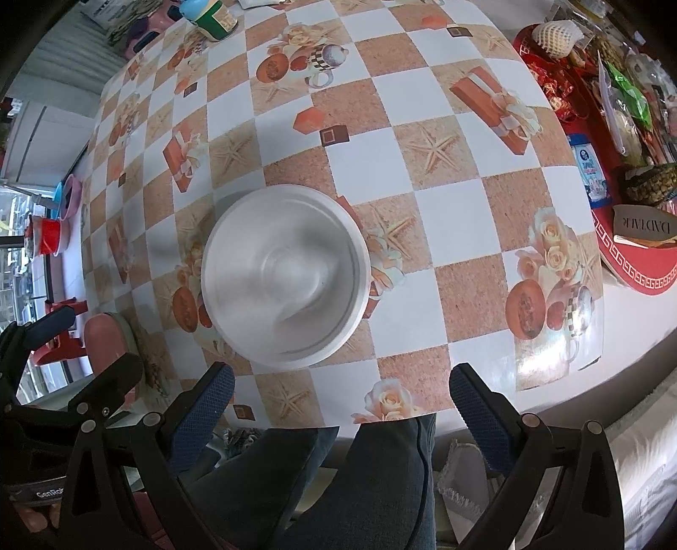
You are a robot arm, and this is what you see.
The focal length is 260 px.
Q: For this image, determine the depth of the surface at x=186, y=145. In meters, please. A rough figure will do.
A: Depth: 0.23m.
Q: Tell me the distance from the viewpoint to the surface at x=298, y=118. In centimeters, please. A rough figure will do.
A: 20cm from the camera.
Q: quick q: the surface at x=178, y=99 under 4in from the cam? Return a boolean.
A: false
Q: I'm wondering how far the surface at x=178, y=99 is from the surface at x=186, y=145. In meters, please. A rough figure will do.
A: Roughly 0.10m.
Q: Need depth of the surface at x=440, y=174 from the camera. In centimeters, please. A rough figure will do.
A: 18cm, roughly.
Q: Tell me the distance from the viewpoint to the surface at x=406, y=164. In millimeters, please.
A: About 189mm.
